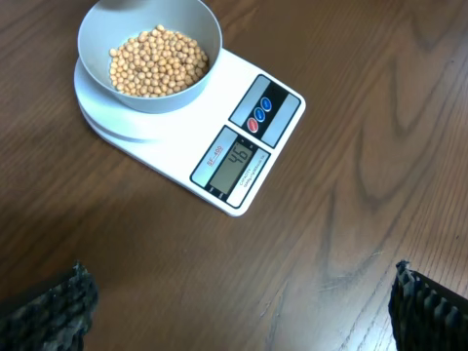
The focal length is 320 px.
Seen from the wrist camera, the small round white bowl located at [197, 23] is offset from the fingertips by 0.047 metres to the left.
In the gripper's forward direction, the gap from the tips to the small round white bowl located at [197, 23] measures 0.269 metres.
In the camera picture, the vertical way to aim at the small round white bowl located at [197, 23] is up.
